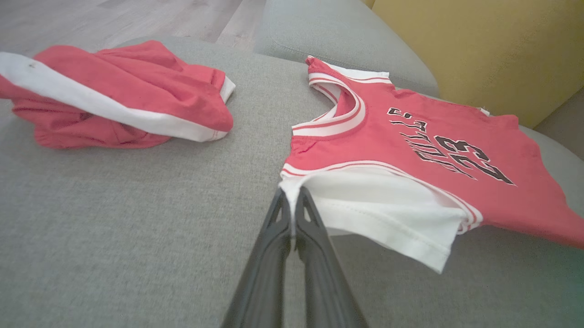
Which one is more distant from the lens: point (168,246) or point (113,26)?
=> Point (113,26)
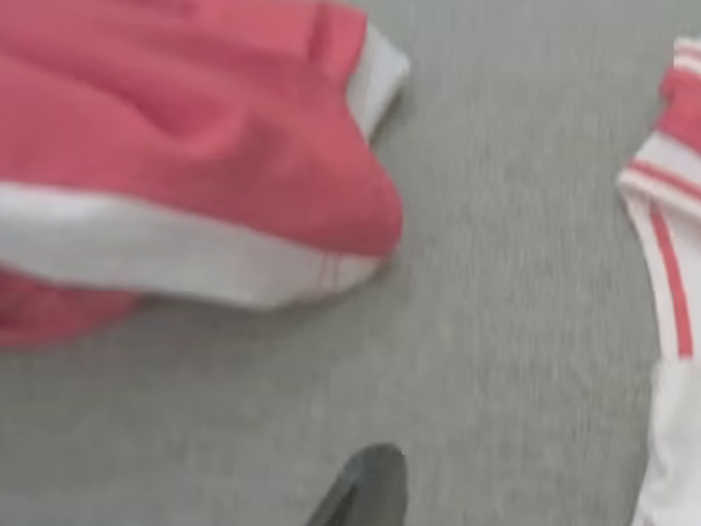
Which one is more distant from the lens: point (581,97) or point (514,470)?
=> Point (581,97)
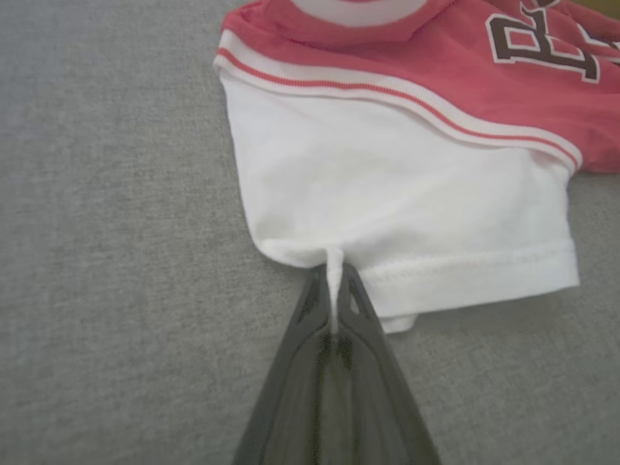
Which one is more distant from the lens: point (402,276) or point (255,101)?
=> Point (255,101)
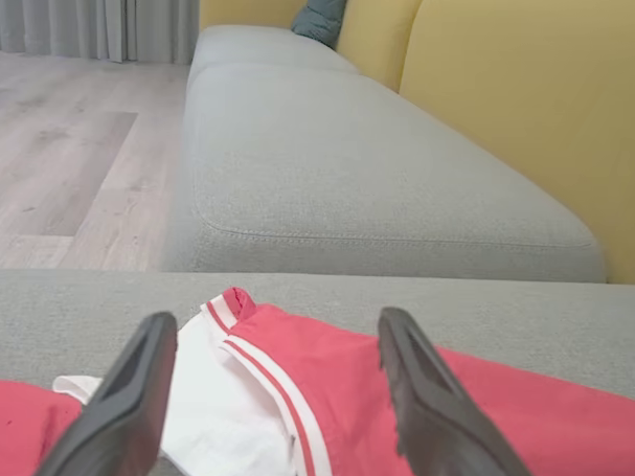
Which one is more distant from the lens: point (514,273) or point (88,23)?
=> Point (88,23)
